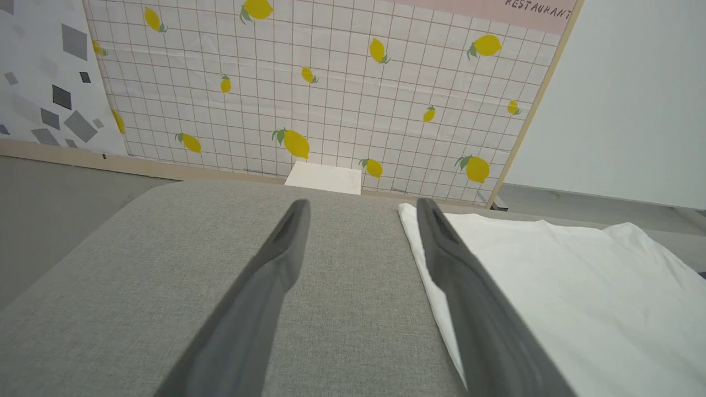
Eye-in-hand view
**Question:** Is it the spot at pixel [118, 165] or the garment at [552, 276] that's closer to the camera?
**Answer:** the garment at [552, 276]

**Question:** Checking: how far is the white box at [326, 177] from my camera right now in cm? No need to be exact.
**Answer:** about 85cm

**Question:** Tell me the distance between the camera and the lemon-patterned tiled wall at [331, 83]. (Unit: cm) No need to be exact.
**Answer:** about 77cm

**Question:** In terms of distance from the camera, by what margin does the spot at pixel [358, 122] exceed the spot at pixel [145, 291] in cm? No need to be exact.
**Answer:** about 60cm

**Question:** Who's closer to the camera, the spot at pixel [300, 36] or the spot at pixel [98, 342]?
**Answer:** the spot at pixel [98, 342]

